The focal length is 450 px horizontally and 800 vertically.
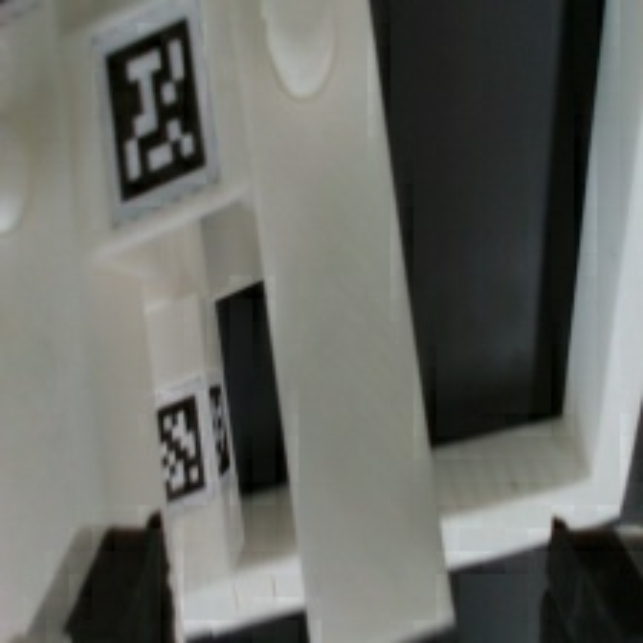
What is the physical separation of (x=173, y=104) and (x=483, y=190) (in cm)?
15.4

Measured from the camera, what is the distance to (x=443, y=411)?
0.814ft

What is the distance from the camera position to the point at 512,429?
256 mm

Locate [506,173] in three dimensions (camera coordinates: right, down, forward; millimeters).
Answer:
(84, -37, 211)

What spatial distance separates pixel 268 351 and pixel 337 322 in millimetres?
128

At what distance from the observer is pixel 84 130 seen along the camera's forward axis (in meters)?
0.11

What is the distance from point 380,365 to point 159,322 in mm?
96

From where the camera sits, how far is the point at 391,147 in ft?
0.67

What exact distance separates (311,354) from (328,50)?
0.04 m

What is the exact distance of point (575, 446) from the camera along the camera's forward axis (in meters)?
0.24

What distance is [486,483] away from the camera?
24.3 cm

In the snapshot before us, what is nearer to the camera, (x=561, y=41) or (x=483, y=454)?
(x=561, y=41)

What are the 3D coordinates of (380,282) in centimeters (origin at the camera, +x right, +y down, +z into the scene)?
(1.2, -0.4, 10.3)

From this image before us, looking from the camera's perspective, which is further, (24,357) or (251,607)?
(251,607)

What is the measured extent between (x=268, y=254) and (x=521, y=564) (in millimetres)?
239

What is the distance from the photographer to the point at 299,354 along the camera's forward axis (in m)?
0.10

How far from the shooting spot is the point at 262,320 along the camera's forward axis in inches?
8.72

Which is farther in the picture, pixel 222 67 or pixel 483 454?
pixel 483 454

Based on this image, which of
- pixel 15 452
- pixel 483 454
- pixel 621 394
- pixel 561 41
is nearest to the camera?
pixel 15 452

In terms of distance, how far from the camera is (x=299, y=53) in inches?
3.77

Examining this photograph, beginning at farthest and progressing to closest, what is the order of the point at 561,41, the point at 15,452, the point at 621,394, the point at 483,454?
the point at 483,454
the point at 621,394
the point at 561,41
the point at 15,452

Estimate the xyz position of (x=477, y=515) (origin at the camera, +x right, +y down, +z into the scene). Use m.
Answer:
(0.079, 0.058, 0.237)

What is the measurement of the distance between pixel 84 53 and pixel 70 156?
1.4cm
